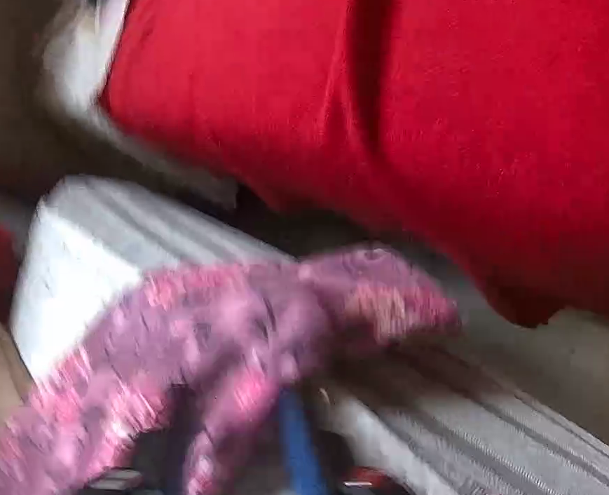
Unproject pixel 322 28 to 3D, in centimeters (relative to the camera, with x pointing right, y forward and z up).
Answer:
(0.9, 14.4, 8.0)

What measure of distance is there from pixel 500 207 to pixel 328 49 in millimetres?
79

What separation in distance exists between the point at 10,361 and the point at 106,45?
0.834 ft

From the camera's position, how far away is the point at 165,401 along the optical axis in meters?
0.098

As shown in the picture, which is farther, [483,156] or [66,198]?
[66,198]

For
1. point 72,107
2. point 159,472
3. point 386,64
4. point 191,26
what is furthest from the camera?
point 72,107

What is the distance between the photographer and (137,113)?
26.2cm

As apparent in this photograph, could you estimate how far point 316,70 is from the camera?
5.80 inches

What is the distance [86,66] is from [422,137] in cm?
32.7

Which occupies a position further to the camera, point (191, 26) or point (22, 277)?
point (22, 277)

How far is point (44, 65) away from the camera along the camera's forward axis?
1.351 feet

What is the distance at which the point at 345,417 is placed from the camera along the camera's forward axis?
11.3 cm

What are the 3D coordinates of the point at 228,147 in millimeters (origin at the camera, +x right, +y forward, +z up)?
(-35, 201, 48)

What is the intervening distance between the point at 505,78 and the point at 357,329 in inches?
3.09

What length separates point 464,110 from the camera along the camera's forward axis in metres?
0.110

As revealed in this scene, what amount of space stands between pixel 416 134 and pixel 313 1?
71 mm

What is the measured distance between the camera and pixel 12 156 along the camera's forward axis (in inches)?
16.81

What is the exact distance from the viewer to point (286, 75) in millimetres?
158

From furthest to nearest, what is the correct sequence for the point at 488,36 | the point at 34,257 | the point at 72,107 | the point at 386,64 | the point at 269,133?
the point at 72,107 > the point at 34,257 > the point at 269,133 > the point at 386,64 > the point at 488,36

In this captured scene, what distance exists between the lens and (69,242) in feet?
0.759

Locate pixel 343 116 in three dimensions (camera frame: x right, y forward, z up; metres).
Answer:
(0.014, 0.140, 0.044)

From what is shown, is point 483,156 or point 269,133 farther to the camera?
point 269,133

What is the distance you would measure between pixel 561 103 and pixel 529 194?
0.027 metres
